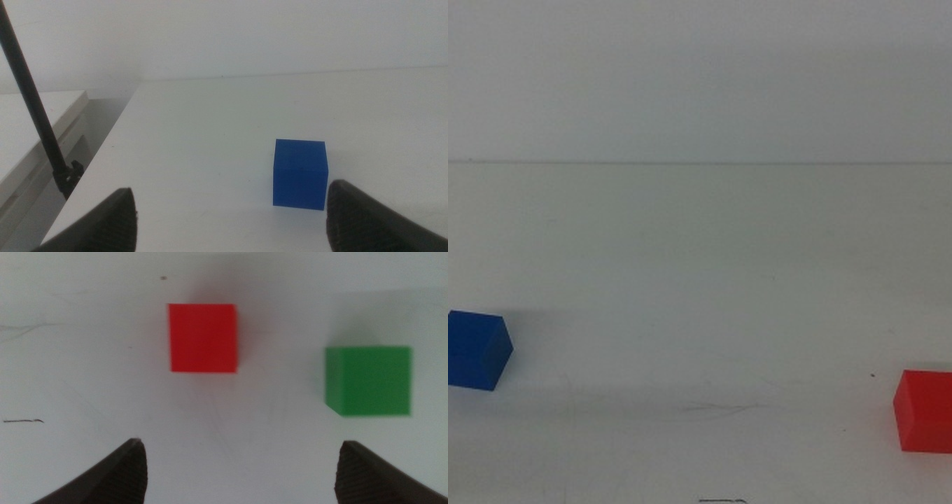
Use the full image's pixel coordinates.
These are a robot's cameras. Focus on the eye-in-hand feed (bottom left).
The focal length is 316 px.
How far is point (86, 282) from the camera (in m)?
0.28
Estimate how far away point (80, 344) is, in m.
0.28
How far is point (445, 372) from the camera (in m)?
0.27
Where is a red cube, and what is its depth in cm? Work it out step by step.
Location: (203, 337)
Edges: (202, 303), (202, 372)
Apparent size = 372 - 303 = 69 px
Physical size ≈ 4.9 cm
Distance from the camera = focal length × physical size / apparent size = 316 × 4.9 / 69 = 22.4 cm
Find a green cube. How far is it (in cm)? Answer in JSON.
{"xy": [368, 379], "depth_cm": 22.7}
